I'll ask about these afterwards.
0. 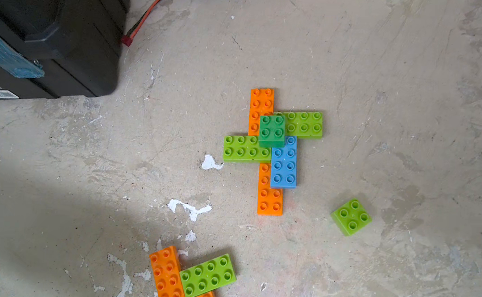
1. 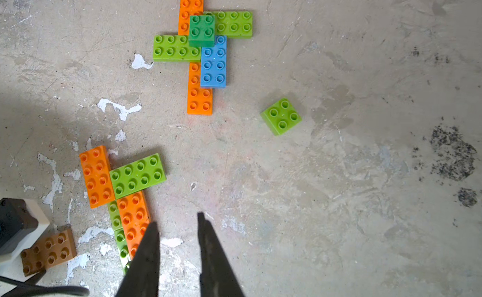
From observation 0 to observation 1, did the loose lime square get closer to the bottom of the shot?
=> No
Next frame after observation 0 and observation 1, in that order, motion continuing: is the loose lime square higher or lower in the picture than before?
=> Higher
